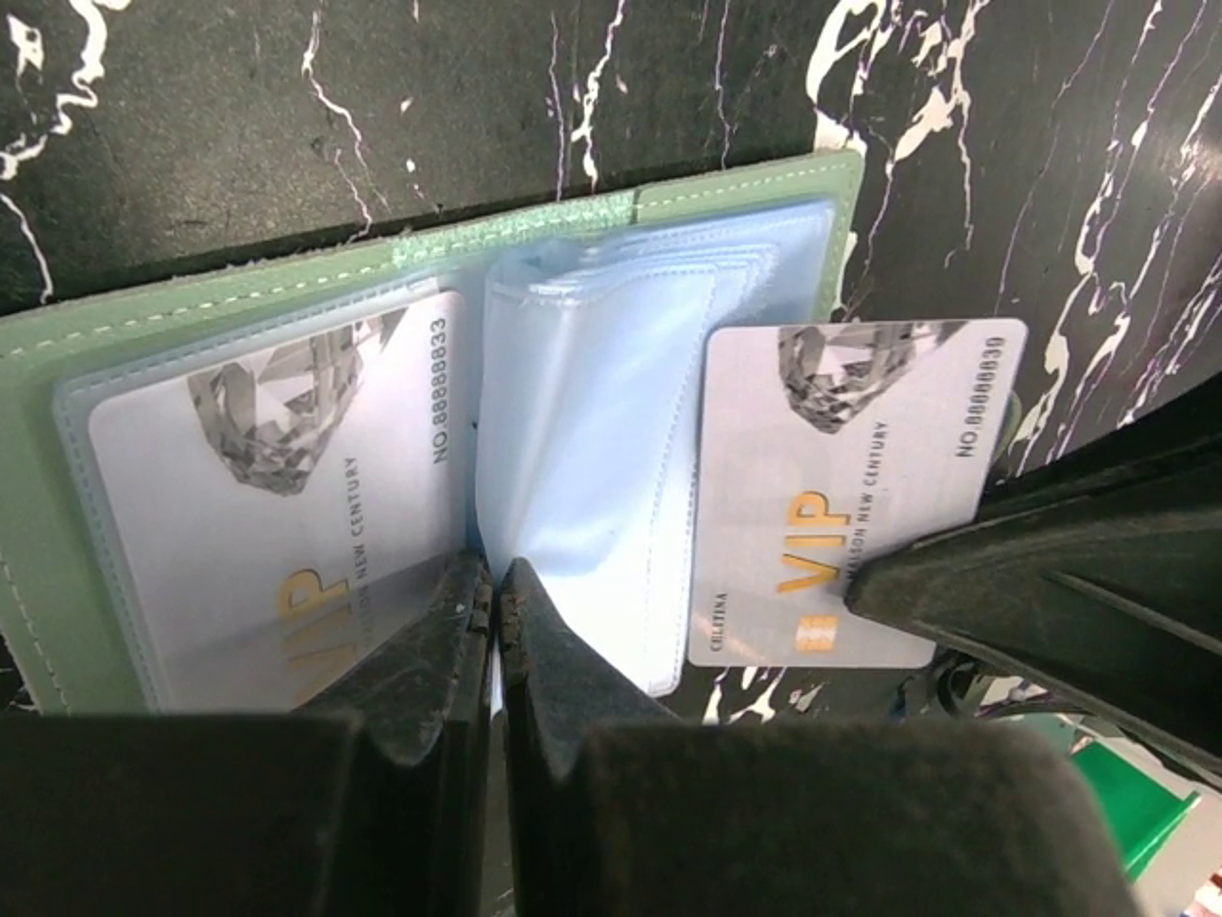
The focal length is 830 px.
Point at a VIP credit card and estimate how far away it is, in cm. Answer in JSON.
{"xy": [850, 409], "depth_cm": 15.0}
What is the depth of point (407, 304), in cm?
11.6
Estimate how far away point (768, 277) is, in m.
0.151
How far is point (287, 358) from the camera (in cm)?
10.9
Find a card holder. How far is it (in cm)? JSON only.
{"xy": [573, 287], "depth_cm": 12.1}
